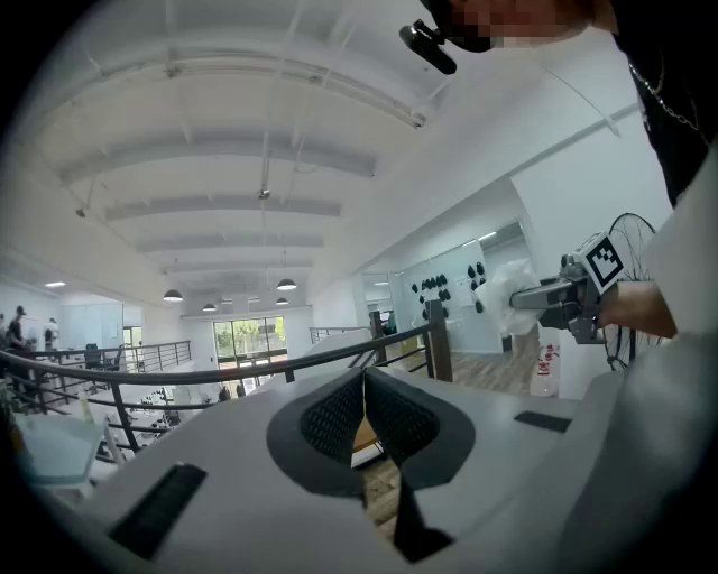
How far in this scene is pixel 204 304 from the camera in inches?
212.90

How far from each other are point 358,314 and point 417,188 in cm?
298.9

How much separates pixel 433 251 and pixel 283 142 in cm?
350.3

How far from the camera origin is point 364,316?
13.483 ft

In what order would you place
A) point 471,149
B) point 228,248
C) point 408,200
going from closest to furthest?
point 471,149
point 408,200
point 228,248

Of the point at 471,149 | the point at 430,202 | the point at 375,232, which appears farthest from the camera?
the point at 375,232

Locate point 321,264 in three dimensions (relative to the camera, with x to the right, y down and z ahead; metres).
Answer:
(-1.239, -0.677, 5.247)

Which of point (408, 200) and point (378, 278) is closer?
point (408, 200)

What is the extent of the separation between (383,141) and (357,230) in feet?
5.360

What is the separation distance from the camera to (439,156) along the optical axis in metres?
1.571

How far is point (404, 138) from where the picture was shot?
6.398 ft

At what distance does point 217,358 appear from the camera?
5714mm

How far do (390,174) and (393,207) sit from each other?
55.5 cm

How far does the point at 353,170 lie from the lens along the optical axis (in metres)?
2.442

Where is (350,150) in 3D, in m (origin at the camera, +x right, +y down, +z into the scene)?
(-0.156, -2.089, 2.217)

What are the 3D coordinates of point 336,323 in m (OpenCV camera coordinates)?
(-0.756, 1.172, 5.090)

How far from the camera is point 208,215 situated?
9.070 feet

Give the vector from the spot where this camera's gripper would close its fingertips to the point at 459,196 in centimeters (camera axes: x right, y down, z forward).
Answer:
(99.4, -95.6, 135.5)

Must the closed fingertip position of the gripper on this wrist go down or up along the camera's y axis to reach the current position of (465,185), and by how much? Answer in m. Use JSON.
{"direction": "up", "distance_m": 1.054}

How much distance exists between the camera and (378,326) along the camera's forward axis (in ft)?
9.803

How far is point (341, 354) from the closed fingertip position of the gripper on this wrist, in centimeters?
121.4

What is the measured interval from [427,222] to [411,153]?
3.484ft

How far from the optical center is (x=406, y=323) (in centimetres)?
463.9

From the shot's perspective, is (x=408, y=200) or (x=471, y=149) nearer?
(x=471, y=149)

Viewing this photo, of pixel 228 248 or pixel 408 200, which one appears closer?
pixel 408 200

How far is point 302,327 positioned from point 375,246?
5834 mm

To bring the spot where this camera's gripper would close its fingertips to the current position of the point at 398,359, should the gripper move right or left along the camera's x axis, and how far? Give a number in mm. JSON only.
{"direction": "right", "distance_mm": 350}
